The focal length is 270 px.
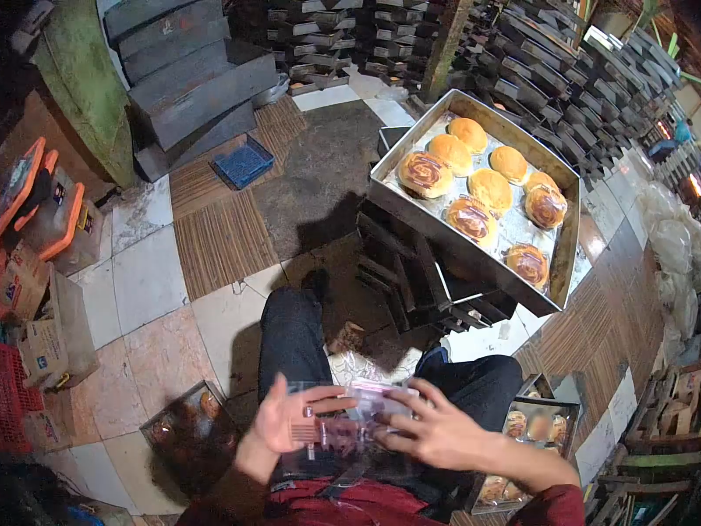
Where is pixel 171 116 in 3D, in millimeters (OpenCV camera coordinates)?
(-713, -578, 773)

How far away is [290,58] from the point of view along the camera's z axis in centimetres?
110.3

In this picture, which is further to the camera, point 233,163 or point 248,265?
point 233,163

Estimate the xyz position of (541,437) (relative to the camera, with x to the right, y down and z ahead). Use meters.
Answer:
(0.629, 0.581, 0.579)

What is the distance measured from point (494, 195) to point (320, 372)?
1.559 feet

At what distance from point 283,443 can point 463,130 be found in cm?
68.7

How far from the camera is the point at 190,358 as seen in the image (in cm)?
81.5

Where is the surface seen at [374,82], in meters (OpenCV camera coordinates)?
(0.149, -1.151, 1.432)

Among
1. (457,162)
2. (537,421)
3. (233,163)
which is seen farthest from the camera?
(233,163)

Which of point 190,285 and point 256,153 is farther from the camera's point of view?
point 256,153

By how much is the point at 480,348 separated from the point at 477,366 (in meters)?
0.509

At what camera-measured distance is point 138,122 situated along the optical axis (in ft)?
2.450

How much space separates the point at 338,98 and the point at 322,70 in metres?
1.486

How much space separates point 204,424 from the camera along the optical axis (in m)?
0.708

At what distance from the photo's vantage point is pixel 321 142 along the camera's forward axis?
122.2cm

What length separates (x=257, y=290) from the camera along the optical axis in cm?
92.7

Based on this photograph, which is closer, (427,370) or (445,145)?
(445,145)

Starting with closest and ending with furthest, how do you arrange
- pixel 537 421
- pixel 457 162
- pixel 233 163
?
pixel 457 162
pixel 537 421
pixel 233 163

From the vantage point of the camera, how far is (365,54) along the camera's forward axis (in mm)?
1320

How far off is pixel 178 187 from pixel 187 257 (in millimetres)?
388

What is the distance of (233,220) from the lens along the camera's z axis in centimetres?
103.3

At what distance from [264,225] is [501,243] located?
87.1cm

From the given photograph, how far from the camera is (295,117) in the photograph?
1283 mm
